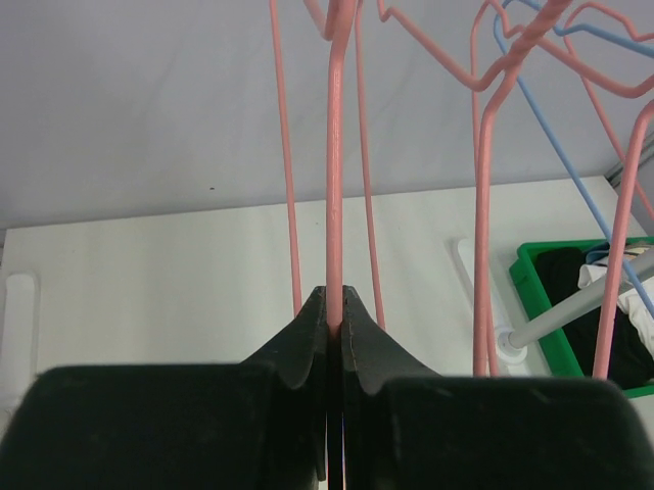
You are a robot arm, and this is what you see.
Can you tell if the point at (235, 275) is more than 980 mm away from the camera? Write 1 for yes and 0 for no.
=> 0
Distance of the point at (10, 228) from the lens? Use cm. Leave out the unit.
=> 56.2
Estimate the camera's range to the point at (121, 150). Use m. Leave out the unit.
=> 0.499
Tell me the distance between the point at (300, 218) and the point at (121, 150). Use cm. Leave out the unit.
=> 27.7
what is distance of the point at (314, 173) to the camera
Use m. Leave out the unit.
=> 0.632
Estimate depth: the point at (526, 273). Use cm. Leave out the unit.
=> 61.9
